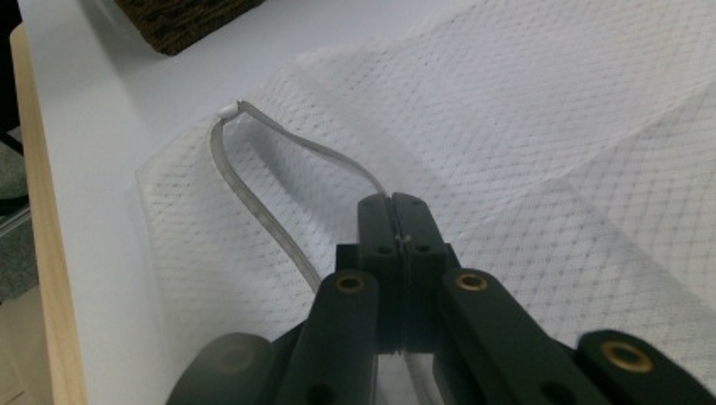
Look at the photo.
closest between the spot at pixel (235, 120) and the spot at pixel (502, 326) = the spot at pixel (502, 326)
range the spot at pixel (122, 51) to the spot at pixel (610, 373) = 372 mm
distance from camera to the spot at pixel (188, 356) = 162 mm
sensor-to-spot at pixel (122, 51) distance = 302 mm
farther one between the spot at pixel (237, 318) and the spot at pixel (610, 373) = the spot at pixel (237, 318)
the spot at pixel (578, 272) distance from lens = 145 mm
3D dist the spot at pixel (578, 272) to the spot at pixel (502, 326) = 107 mm
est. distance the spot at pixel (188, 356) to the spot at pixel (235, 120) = 133 mm
